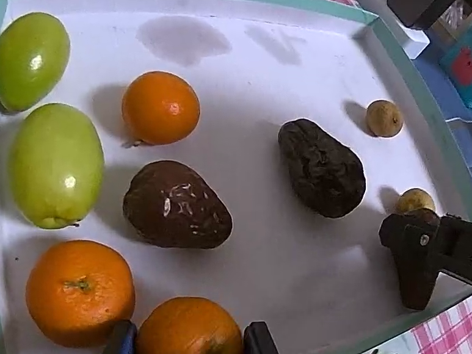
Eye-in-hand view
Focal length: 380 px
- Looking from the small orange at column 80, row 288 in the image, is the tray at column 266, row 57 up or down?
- up
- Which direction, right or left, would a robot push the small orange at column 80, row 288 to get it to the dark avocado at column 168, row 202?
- right
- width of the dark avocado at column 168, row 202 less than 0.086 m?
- yes
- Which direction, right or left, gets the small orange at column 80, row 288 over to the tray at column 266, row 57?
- right
